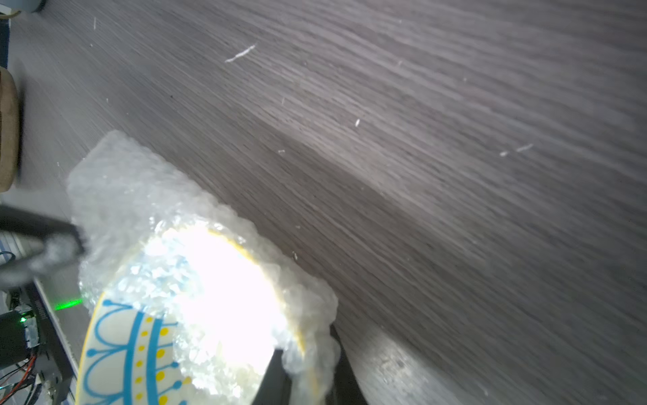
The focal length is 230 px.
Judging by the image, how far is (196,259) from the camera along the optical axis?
11.0 cm

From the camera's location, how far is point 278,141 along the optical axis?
12.1 cm

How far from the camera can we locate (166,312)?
0.125 metres

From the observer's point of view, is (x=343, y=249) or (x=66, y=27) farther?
(x=66, y=27)

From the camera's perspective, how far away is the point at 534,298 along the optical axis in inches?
3.12

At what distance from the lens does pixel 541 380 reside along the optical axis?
0.080 m

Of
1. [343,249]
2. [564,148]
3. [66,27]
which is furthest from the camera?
[66,27]

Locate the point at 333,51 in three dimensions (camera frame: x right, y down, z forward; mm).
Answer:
(9, -65, 104)

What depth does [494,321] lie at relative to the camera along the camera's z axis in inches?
3.34

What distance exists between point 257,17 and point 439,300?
0.516 feet

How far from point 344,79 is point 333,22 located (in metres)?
0.025

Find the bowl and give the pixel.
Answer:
[129, 350]

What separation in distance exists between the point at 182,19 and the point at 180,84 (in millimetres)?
39

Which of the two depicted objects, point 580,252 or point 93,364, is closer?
point 580,252

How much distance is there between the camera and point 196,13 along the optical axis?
14.4 centimetres

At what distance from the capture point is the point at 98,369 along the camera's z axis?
0.372 ft

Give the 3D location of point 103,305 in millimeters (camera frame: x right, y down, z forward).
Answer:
(-113, 51, 122)

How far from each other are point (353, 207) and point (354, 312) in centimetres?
4.8
